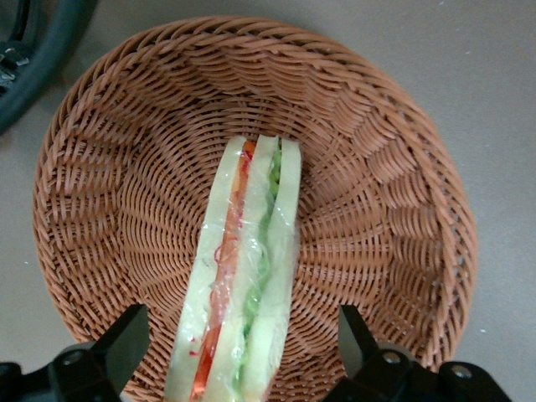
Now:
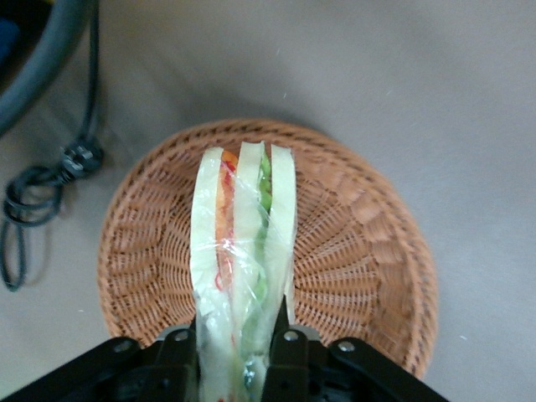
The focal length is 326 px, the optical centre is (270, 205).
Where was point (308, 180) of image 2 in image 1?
[316, 119]
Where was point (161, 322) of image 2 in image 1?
[118, 285]
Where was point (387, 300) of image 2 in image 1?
[400, 281]
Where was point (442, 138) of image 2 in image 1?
[505, 75]
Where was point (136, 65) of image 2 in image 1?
out of view
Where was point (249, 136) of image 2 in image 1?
[240, 43]
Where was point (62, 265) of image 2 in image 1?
[0, 207]
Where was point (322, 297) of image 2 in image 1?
[319, 271]
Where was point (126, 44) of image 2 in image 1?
out of view
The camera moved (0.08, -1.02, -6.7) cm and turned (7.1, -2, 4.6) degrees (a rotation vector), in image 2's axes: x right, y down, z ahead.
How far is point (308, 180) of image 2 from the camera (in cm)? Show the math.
Same point in image 1: (316, 119)
Lens distortion: small
With the camera's turn undone = (316, 119) rotated by (-7.1, 2, -4.6) degrees = (321, 157)
Disparity in y = 157 - 180 = -23 px
Pixels from centre = 157 - 205 = -48 px
Depth = (focal length · move down - pixels from centre · move ahead) / disparity = (326 · (-1.02) - (-48) · (-6.7)) / (-23) = (-332.52 - 321.6) / (-23) = -654.12 / (-23) = 28.4 cm
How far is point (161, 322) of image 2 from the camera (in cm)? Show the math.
Same point in image 1: (118, 285)
Lens distortion: small
With the camera's turn undone = (118, 285) rotated by (-7.1, 2, -4.6) degrees = (134, 340)
Disparity in x = 134 - 161 = -27 px
Pixels from centre = 134 - 270 = -136 px
Depth = (focal length · move right - pixels from centre · move ahead) / disparity = (326 · 0.08 - (-136) · (-6.7)) / (-27) = (26.08 - 911.2) / (-27) = -885.12 / (-27) = 32.8 cm
